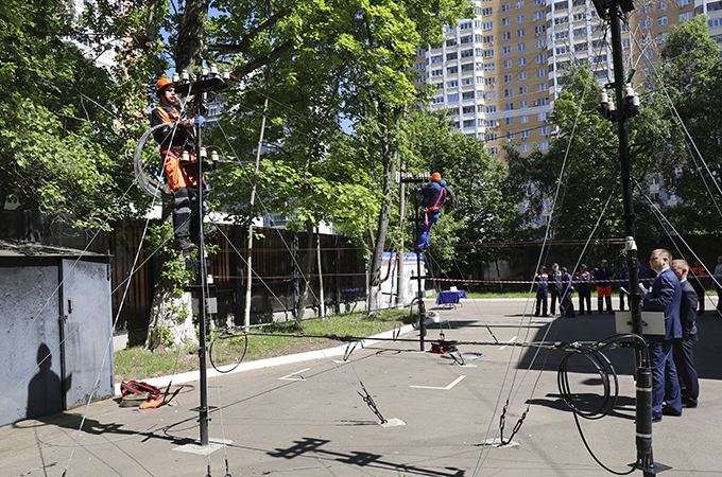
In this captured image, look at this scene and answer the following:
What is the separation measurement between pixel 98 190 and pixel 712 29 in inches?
2740

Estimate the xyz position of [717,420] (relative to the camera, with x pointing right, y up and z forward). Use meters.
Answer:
(4.23, -2.16, 5.88)

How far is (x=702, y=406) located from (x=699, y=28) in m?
32.0

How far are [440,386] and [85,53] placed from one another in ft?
40.5

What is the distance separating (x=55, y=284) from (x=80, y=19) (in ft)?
25.6

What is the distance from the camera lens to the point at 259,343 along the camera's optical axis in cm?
1199

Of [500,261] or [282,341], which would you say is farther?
[500,261]

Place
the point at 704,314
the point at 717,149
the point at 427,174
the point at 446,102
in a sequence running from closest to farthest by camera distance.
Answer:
the point at 427,174
the point at 704,314
the point at 717,149
the point at 446,102

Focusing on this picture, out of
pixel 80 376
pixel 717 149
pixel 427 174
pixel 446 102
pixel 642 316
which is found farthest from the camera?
pixel 446 102

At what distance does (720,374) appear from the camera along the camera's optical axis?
8.25 m

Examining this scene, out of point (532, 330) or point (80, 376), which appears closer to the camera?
point (80, 376)

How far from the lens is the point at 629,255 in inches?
171

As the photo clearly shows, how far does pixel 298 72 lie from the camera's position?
1363cm

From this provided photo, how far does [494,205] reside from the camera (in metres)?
35.4

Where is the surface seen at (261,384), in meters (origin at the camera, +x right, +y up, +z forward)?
(-1.76, -2.59, 8.79)

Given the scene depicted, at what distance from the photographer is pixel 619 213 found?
28.3 meters

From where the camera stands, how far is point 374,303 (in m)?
16.6

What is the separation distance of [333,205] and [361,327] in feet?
13.4

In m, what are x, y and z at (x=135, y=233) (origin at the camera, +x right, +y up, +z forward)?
(-5.48, 0.12, 12.02)

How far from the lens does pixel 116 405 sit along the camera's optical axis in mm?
7602

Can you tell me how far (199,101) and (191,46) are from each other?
5.96 metres

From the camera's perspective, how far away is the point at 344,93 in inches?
599

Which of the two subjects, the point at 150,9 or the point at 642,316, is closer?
the point at 642,316
